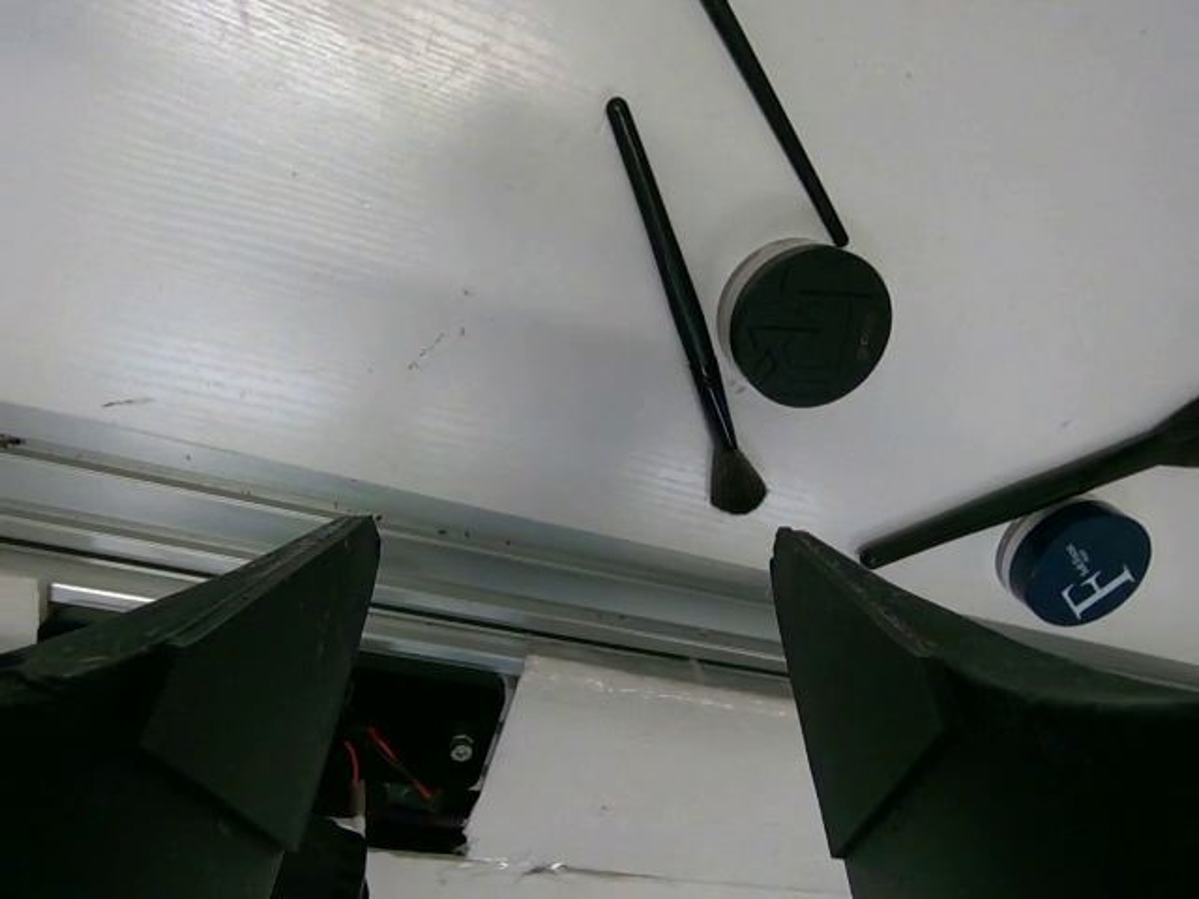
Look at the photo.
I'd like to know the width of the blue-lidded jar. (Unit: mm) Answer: approximately 60 millimetres
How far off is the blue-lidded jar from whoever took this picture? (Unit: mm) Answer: approximately 345 millimetres
